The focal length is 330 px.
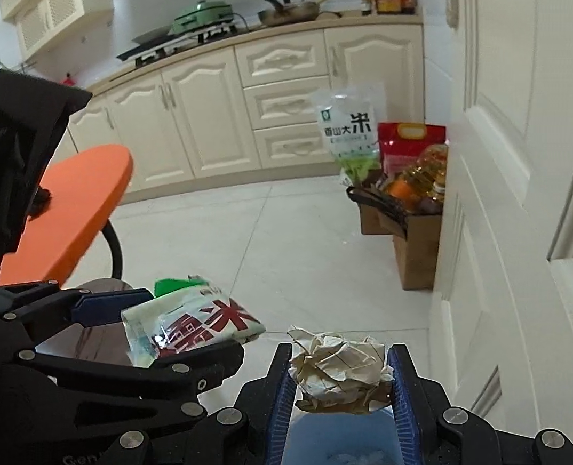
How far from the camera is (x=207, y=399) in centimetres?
82.4

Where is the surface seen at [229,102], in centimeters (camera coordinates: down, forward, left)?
(-62.8, 149.0, 28.9)

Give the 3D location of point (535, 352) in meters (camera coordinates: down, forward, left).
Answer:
(0.083, 0.173, -0.176)

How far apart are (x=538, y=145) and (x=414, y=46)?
127.4cm

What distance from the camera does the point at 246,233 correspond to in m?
1.408

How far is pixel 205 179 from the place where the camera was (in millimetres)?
1782

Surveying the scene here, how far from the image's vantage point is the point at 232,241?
1.382 m

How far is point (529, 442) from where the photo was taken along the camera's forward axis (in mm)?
55

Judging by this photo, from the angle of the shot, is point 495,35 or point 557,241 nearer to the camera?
point 557,241

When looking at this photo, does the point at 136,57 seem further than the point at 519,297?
Yes

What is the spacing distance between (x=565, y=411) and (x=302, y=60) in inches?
58.04

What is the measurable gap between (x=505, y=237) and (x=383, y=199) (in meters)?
0.703

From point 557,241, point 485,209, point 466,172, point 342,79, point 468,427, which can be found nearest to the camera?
point 468,427

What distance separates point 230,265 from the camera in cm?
126.2

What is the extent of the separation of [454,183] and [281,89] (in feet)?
3.649

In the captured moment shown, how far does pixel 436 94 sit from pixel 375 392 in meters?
1.265

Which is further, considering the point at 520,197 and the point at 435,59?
the point at 435,59

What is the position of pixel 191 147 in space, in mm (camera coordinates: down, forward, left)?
(-456, 1674, 517)

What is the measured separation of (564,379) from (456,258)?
0.444 meters

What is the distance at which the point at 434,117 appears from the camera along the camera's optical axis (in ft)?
3.827

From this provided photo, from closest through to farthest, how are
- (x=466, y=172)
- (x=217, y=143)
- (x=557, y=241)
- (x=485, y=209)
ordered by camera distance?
(x=557, y=241)
(x=485, y=209)
(x=466, y=172)
(x=217, y=143)

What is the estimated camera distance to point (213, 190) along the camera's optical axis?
5.910 ft

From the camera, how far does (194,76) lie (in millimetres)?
1421
